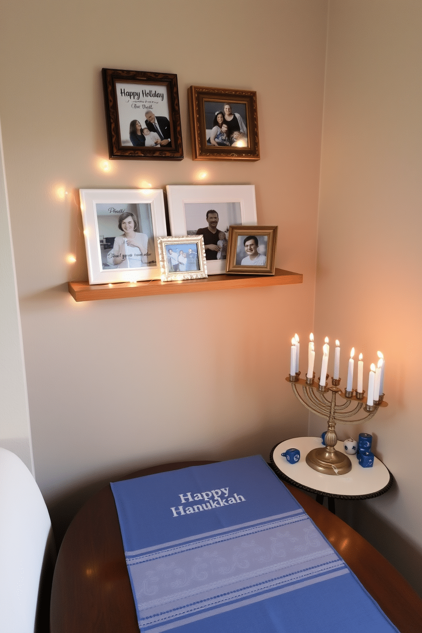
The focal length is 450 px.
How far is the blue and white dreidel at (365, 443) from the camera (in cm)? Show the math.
Edge pixels: (365, 433), (365, 451)
Real size ≈ 7.2 cm
Apparent size = 451 - 433 = 18 px
Distance from the camera = focal length · real size / apparent size = 450 · 7.2 / 18 = 180.0 cm
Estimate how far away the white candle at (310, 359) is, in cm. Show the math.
Edge pixels: (312, 341), (309, 378)
Real size ≈ 14.3 cm
Apparent size = √((312 - 309)² + (378 - 341)²) = 37 px
Distance from the camera = focal length · real size / apparent size = 450 · 14.3 / 37 = 173.9 cm
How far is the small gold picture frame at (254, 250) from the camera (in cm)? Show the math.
Edge pixels: (227, 250), (275, 250)
Real size ≈ 20.1 cm
Apparent size = 275 - 227 = 48 px
Distance from the camera = focal length · real size / apparent size = 450 · 20.1 / 48 = 188.4 cm
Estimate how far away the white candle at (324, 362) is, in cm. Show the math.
Edge pixels: (326, 343), (322, 386)
Real size ≈ 16.4 cm
Apparent size = √((326 - 322)² + (386 - 343)²) = 43 px
Distance from the camera = focal length · real size / apparent size = 450 · 16.4 / 43 = 171.6 cm
